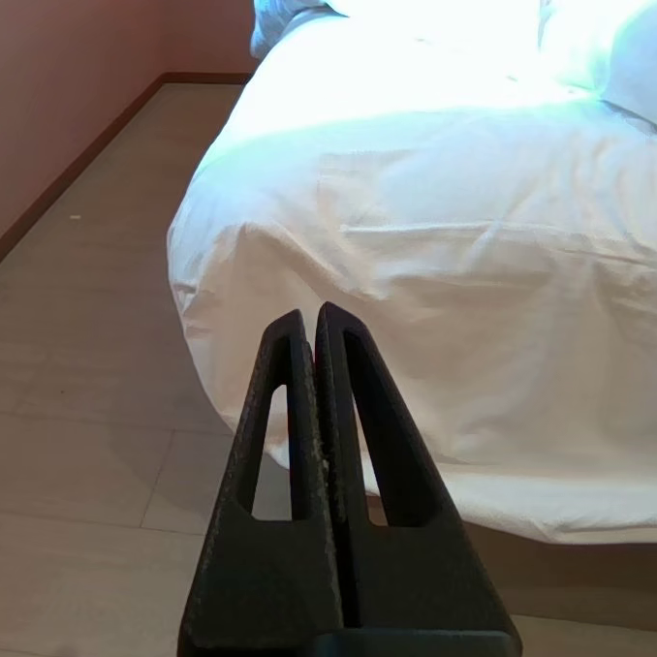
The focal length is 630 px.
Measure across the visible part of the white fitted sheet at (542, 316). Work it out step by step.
True span ≈ 37.2 cm
Edges: (480, 524), (606, 107)
Span in the image = √((606 - 480)² + (524 - 107)²) = 436 px
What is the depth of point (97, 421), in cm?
101.2
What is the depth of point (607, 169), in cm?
46.4
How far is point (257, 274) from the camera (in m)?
0.486
